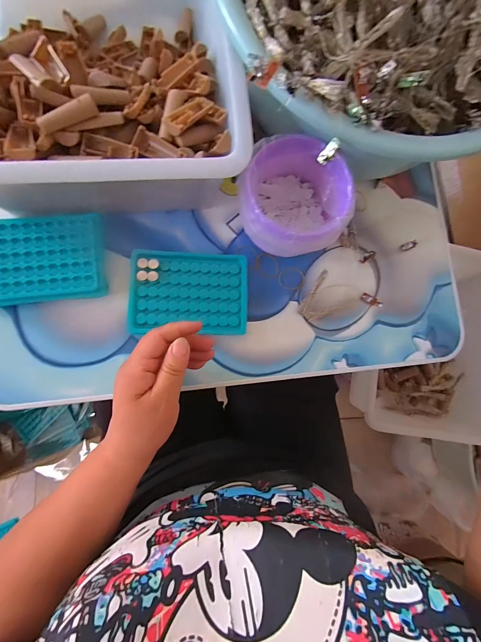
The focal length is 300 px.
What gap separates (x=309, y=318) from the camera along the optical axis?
36.7 centimetres

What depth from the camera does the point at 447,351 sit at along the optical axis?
1.292ft

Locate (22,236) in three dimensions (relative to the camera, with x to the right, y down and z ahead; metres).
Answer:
(-0.231, -0.089, 0.314)

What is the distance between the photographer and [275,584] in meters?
0.190

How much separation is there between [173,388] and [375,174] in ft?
1.204

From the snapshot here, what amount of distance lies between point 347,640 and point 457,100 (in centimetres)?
45.4

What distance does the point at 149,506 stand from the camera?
1.005 ft

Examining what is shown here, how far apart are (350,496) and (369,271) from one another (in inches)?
11.72

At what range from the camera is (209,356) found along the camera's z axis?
1.011ft

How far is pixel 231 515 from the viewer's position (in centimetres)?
24.0

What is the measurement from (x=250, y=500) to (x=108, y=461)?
128mm

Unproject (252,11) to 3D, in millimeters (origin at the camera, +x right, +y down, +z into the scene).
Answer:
(10, -269, 258)

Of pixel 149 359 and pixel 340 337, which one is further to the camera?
pixel 340 337

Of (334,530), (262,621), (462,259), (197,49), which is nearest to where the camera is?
(262,621)

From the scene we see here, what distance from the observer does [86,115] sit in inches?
10.35

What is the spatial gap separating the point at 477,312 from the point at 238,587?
73.7 centimetres

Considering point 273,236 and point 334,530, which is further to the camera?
point 273,236

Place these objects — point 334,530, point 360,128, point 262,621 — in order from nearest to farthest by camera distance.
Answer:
point 262,621 < point 334,530 < point 360,128

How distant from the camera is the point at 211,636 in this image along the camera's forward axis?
173 mm

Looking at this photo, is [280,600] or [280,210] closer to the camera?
[280,600]

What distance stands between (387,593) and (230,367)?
23.4 centimetres

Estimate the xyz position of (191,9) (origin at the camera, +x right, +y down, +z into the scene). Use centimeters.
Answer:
(-6.6, -41.3, 39.4)

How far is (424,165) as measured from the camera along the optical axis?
0.422 metres
